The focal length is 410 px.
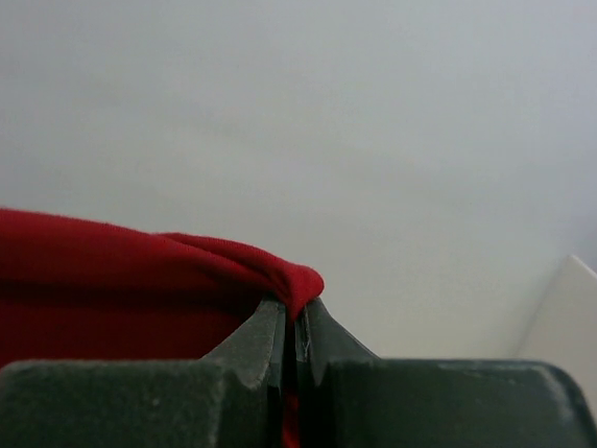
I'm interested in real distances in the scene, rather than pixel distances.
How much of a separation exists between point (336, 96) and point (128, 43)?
1.151 feet

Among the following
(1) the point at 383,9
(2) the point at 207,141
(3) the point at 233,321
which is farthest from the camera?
(2) the point at 207,141

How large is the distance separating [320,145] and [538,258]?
42.2 cm

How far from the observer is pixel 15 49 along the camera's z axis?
26.52 inches

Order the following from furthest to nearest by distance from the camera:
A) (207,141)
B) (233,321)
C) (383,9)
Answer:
(207,141) → (383,9) → (233,321)

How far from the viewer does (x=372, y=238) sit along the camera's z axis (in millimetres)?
737

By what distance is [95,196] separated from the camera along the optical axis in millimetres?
766

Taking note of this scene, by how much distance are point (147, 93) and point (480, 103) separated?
543 millimetres

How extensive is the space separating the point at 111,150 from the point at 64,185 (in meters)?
0.124

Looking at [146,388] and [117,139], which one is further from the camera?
[117,139]

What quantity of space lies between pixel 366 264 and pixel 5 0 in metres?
0.741

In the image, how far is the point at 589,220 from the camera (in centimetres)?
67.4

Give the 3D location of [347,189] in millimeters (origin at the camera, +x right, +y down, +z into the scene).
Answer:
(84, -59, 712)

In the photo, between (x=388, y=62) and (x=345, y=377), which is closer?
(x=345, y=377)

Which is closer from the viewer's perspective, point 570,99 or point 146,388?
point 146,388

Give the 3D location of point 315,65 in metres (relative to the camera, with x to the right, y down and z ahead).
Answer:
(0.027, -0.252, 0.651)

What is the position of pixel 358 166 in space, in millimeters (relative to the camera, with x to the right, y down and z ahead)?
(101, -97, 696)

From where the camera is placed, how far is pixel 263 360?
0.078m

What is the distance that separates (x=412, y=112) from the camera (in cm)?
65.7

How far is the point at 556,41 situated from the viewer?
59.9 centimetres

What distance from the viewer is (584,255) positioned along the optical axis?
27.34 inches

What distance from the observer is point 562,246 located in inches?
27.35

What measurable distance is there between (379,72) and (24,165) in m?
0.660
